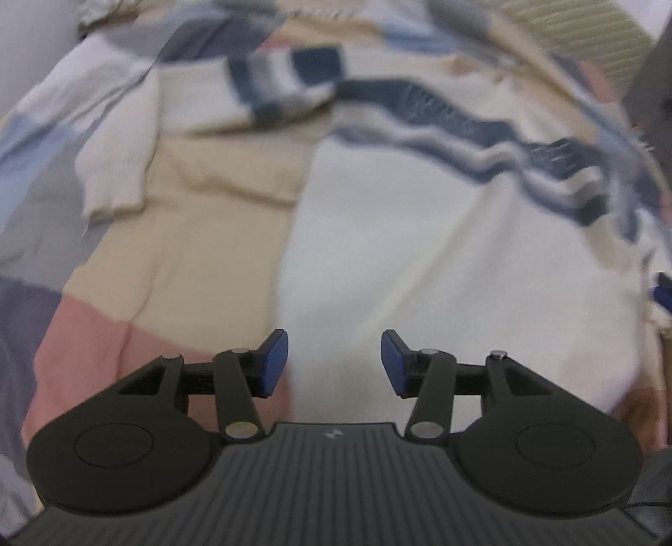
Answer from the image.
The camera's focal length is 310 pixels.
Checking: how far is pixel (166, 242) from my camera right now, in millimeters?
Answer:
~249 millimeters
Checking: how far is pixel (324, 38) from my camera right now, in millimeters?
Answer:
~535 millimeters
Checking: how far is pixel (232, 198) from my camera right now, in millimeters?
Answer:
~286 millimeters
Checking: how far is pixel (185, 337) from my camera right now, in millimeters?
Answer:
~207 millimeters
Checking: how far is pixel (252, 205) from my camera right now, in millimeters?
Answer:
~287 millimeters
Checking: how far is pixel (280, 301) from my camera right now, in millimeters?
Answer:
~235 millimeters
